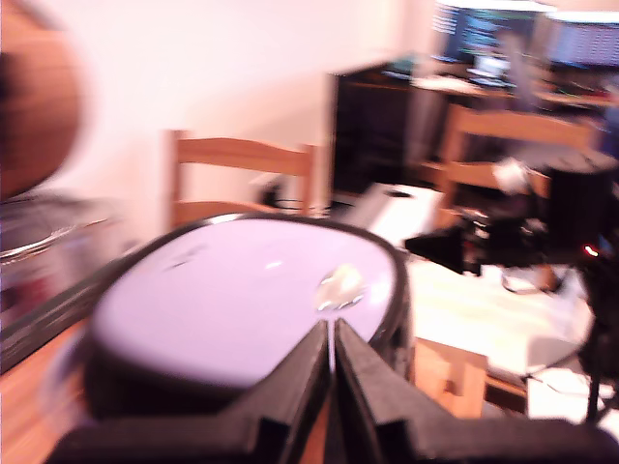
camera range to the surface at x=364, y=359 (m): 0.102
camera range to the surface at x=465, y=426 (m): 0.055
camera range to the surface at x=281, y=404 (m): 0.084
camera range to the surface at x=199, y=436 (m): 0.056
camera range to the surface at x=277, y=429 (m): 0.066
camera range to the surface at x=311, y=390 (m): 0.093
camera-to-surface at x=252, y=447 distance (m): 0.054
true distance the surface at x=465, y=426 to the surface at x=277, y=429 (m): 0.027
